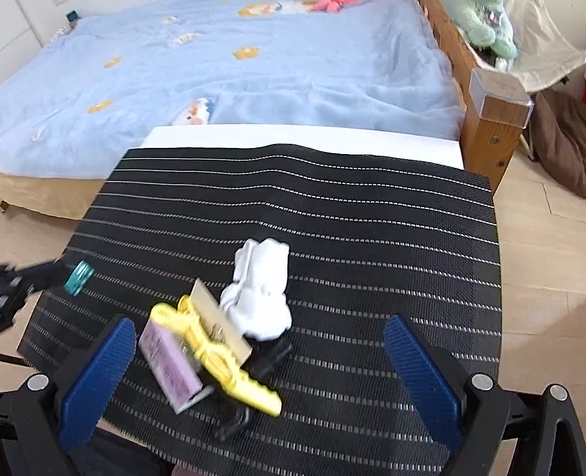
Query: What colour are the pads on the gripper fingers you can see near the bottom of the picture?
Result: Dark blue.
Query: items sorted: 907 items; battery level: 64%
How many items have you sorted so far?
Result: 907 items.
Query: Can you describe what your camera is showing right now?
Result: I see a small pile of objects, including a yellow one and a white one, on a dark striped surface, with a bed behind it and gripper fingers with blue pads at the edges.
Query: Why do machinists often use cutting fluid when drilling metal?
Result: It cools and lubricates the drill bit, so it cuts better and lasts longer.
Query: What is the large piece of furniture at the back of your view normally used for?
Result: It is a bed, used for sleeping and resting.
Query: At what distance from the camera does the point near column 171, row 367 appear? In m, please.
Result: roughly 0.184 m
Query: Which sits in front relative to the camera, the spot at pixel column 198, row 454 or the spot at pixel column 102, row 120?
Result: the spot at pixel column 198, row 454
